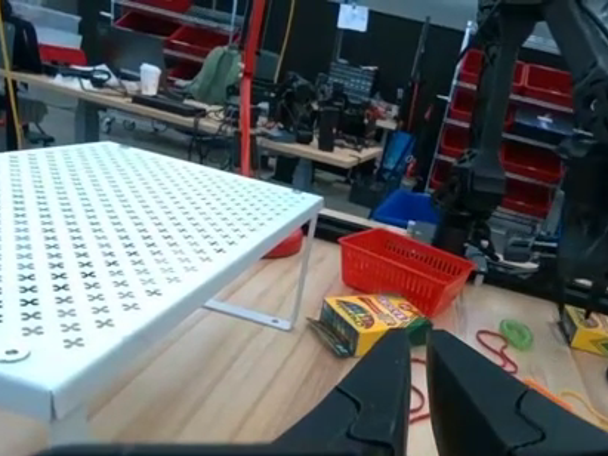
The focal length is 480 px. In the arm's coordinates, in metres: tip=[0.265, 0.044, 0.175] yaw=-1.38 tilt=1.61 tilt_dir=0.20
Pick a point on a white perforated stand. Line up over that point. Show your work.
White perforated stand: pixel (73, 243)
Where the gripper would land: below the picture
Gap right in the picture ≈ -0.159 m
Gap up in the picture ≈ 0.136 m
Picture right, in the arm's axes = (cos(yaw), sin(yaw)) = (cos(-1.38), sin(-1.38)) = (0.190, -0.982)
Picture up, in the arm's axes = (-sin(yaw), cos(yaw)) = (0.982, 0.190)
Move = gap right · picture right + gap up · picture up = -0.159 · (0.190, -0.982) + 0.136 · (0.982, 0.190) = (0.103, 0.182) m
Target = tip + move = (0.265, 0.044) + (0.103, 0.182) = (0.368, 0.226) m
Length of the move = √(0.103² + 0.182²) = 0.209 m
Lined up before the move (within 0.02 m)? 0.209 ≥ 0.02, so no
